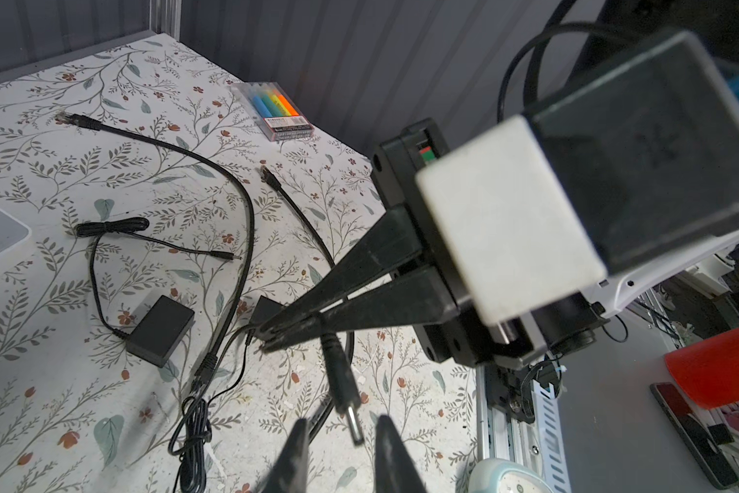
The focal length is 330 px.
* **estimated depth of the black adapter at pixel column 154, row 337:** 11.3 in
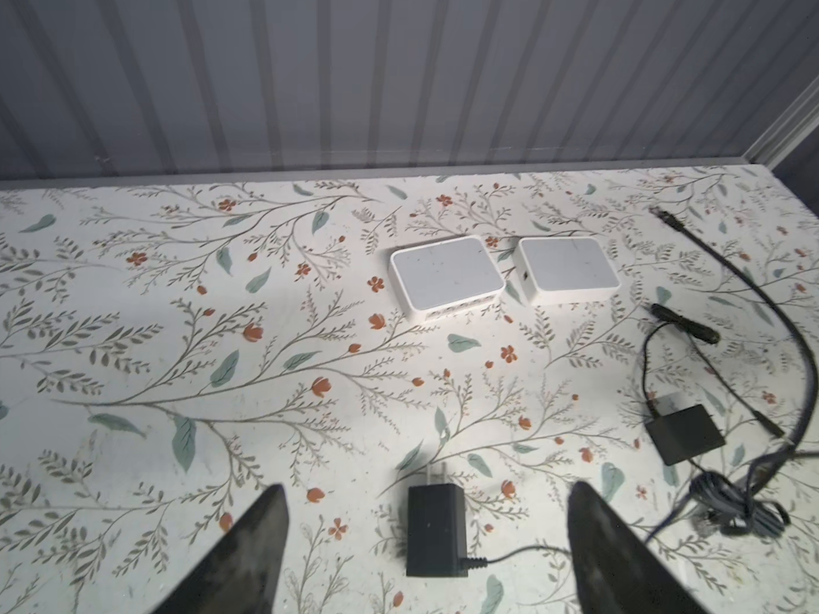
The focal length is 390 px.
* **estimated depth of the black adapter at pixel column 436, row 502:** 10.3 in
